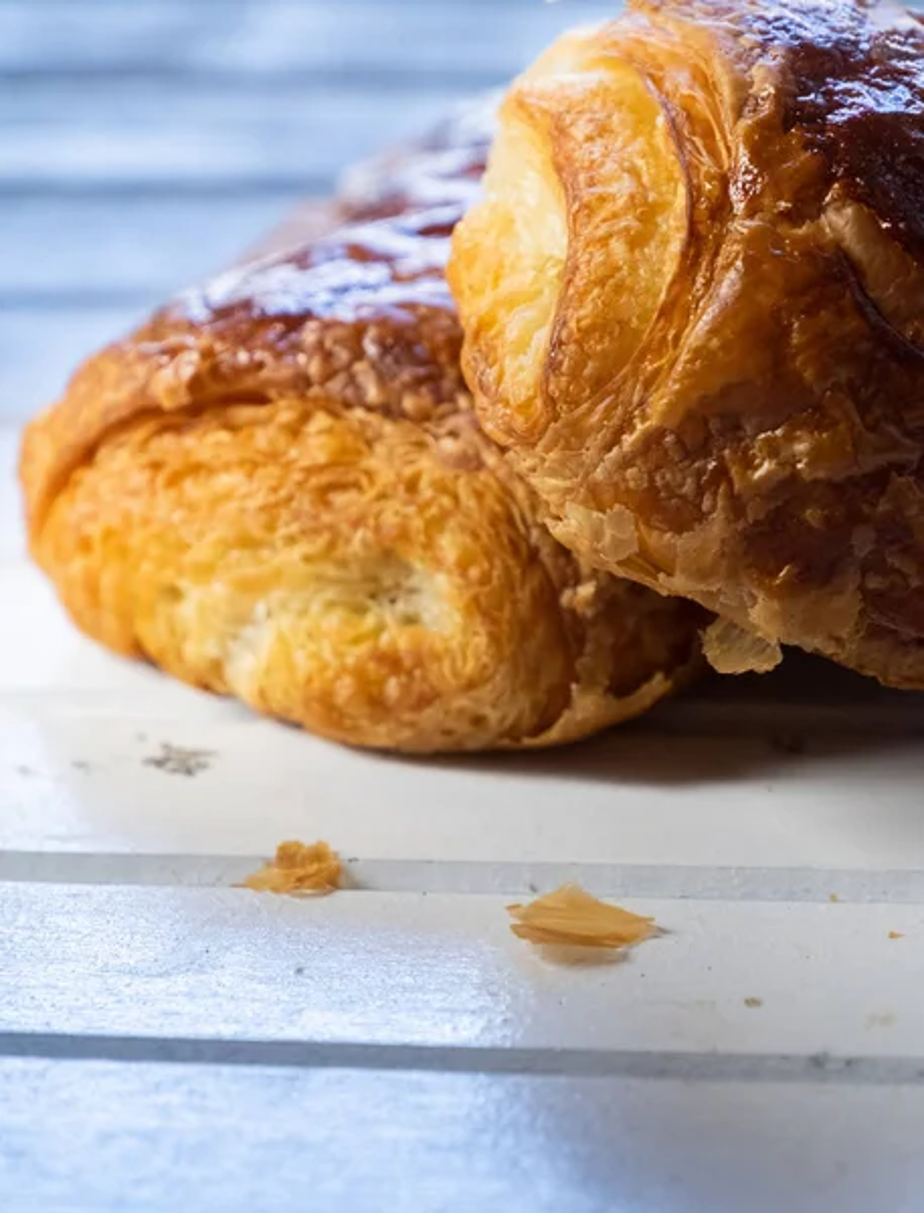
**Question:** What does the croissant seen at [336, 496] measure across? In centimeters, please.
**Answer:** Approximately 7.5 centimetres.

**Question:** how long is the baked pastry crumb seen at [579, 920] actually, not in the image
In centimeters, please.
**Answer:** Approximately 1.6 centimetres.

